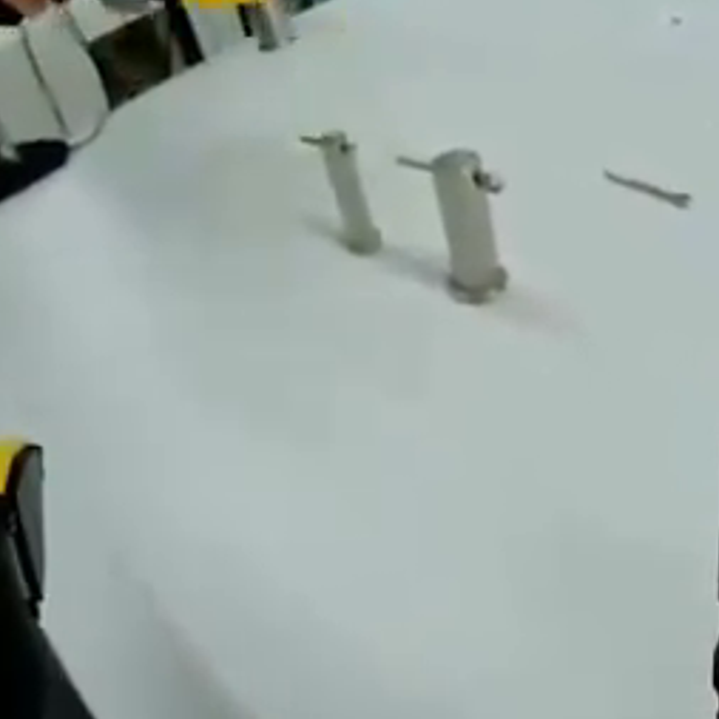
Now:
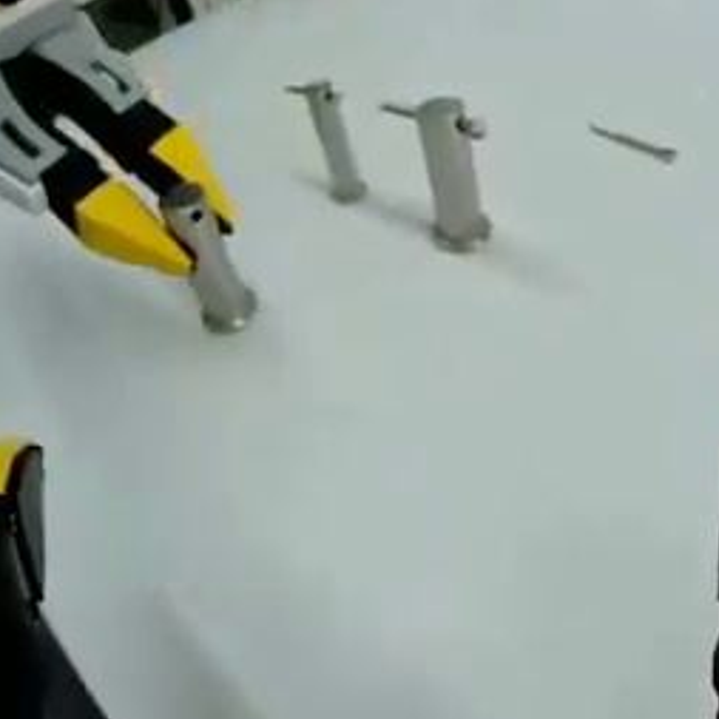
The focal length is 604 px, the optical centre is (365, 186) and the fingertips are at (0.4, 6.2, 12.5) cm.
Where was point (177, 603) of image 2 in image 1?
[185, 636]
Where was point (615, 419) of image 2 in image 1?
[628, 464]
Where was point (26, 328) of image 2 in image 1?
[36, 362]
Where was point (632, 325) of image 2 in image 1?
[647, 372]
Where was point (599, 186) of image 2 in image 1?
[613, 232]
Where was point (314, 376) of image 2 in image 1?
[325, 423]
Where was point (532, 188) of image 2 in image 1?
[547, 235]
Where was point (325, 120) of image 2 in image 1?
[340, 172]
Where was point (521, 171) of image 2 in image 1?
[536, 218]
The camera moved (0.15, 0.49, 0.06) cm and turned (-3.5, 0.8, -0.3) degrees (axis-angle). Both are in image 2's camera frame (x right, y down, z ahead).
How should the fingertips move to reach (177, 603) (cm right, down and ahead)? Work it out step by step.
Same point in image 1: (185, 636)
Lens distortion: too large to triangulate
Estimated depth ≈ 14.7 cm
Right of the camera ≈ -5.8 cm
Down from the camera ≈ 12.9 cm
From the fingertips = (right, down, depth) − fingertips = (-5.8, 12.9, 14.7) − (0.4, 6.2, 12.5) = (-6.2, 6.7, 2.2) cm
Between the fingers? no
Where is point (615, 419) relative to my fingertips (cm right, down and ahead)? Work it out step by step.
Same point in image 1: (628, 464)
Lens distortion: too large to triangulate
Estimated depth ≈ 17.1 cm
Right of the camera ≈ 8.0 cm
Down from the camera ≈ 7.4 cm
From the fingertips = (right, down, depth) − fingertips = (8.0, 7.4, 17.1) − (0.4, 6.2, 12.5) = (7.6, 1.2, 4.6) cm
Between the fingers? no
